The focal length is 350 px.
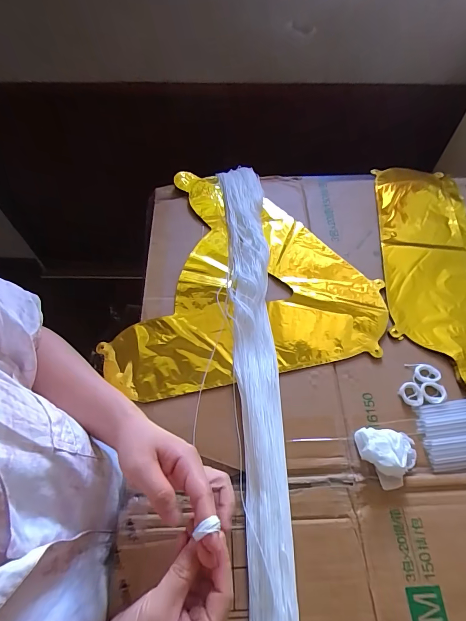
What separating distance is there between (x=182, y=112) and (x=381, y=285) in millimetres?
717

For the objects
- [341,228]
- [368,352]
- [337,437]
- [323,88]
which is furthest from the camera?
[323,88]

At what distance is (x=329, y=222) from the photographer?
566 millimetres

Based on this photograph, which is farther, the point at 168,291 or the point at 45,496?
the point at 168,291

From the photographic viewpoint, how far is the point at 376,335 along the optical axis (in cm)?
46.0

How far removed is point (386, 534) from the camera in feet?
1.171

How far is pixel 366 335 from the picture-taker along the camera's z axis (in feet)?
1.514

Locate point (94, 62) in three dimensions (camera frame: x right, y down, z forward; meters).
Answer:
(-0.402, -0.724, 1.029)

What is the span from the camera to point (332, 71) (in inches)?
33.30

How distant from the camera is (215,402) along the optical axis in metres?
0.427

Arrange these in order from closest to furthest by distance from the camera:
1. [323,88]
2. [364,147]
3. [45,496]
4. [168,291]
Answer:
[45,496], [168,291], [323,88], [364,147]

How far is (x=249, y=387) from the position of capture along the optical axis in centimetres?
41.2

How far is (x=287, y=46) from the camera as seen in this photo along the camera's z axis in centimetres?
76.7

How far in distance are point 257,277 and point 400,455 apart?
263 millimetres

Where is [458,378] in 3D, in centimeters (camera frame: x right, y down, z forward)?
(27.9, 8.5, 43.8)

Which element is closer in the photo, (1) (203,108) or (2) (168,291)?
(2) (168,291)

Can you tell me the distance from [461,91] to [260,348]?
83.1 centimetres

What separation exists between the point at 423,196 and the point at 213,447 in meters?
0.539

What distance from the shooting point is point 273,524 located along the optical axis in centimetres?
34.3

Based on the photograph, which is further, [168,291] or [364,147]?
[364,147]

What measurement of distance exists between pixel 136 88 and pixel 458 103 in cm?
77.7

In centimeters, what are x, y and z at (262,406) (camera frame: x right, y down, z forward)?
(3.4, 10.9, 40.1)

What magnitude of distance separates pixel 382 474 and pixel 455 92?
88.9 centimetres
